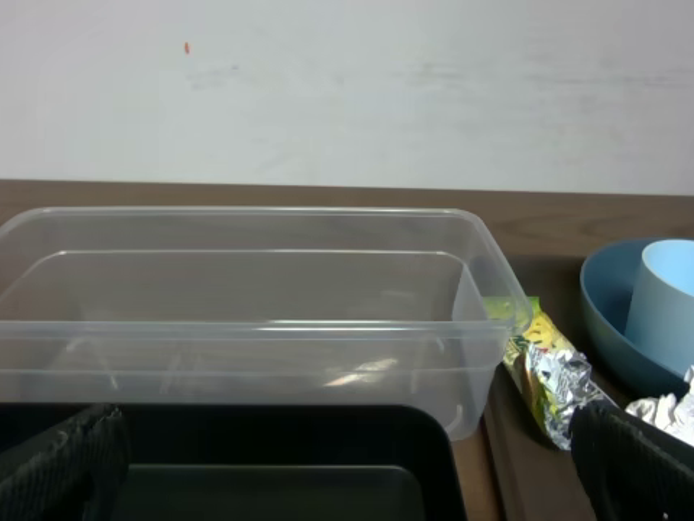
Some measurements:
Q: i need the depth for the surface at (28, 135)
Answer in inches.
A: 23.2 inches.
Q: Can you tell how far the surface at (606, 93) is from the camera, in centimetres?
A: 54.0 centimetres.
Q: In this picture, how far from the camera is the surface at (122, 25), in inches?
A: 20.5 inches.
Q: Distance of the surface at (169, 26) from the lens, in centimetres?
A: 51.9 centimetres.
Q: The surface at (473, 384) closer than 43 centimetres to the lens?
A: Yes.
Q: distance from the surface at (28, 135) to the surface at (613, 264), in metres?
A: 0.675 metres.
